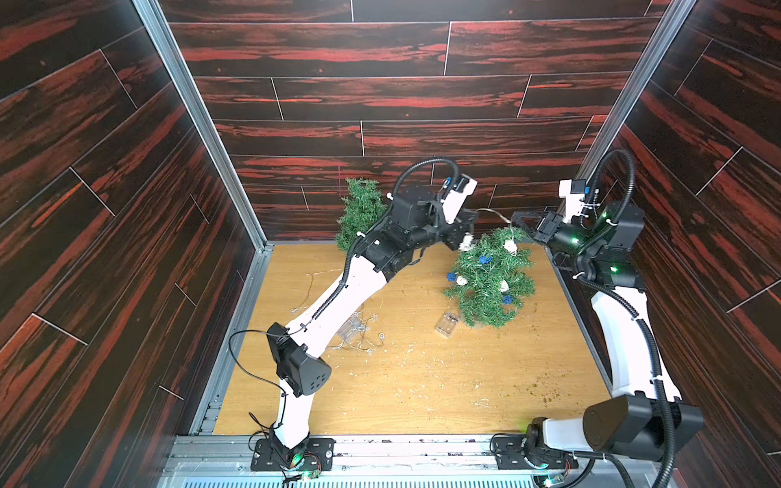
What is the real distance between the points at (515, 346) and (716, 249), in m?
0.515
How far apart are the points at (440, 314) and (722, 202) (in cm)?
70.3
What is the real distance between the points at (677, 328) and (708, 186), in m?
0.318
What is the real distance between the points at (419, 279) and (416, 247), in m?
0.544
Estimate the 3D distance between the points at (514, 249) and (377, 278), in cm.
38.7
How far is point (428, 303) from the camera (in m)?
1.051
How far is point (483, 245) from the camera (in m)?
0.738
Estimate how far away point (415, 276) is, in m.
1.114
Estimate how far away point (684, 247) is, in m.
0.670
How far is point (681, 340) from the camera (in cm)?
67.9
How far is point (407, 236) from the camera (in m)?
0.530
